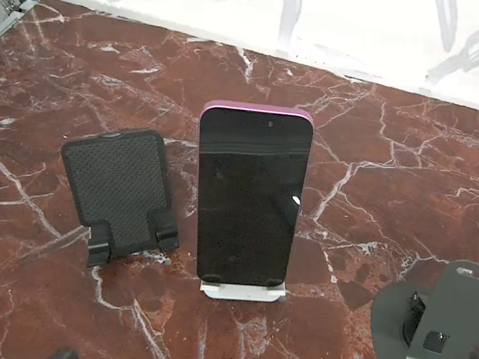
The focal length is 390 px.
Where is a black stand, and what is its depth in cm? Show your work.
Location: (115, 192)
Edges: (109, 133), (133, 253)
Size in pixels = √((133 - 109)² + (253 - 133)²) = 122 px
Physical size ≈ 9.9 cm
Depth = focal length × physical size / size in pixels = 390 × 9.9 / 122 = 31.6 cm
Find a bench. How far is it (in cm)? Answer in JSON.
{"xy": [410, 192], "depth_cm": 40.0}
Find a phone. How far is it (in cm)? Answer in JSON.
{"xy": [252, 198], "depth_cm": 26.0}
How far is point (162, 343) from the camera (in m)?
0.290
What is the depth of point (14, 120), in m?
0.396
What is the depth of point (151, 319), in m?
0.299
